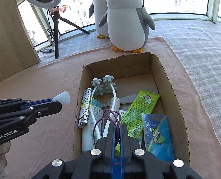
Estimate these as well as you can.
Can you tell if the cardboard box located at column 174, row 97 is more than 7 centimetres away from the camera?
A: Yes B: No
A

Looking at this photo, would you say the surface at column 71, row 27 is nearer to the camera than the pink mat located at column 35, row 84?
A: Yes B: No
B

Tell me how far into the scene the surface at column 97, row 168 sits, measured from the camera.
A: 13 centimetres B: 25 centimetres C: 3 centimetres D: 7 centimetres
D

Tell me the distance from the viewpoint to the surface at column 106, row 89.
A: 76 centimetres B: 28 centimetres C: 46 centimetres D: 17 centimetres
B

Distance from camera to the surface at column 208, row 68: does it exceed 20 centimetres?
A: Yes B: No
A

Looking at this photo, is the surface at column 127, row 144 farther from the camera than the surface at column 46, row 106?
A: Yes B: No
B

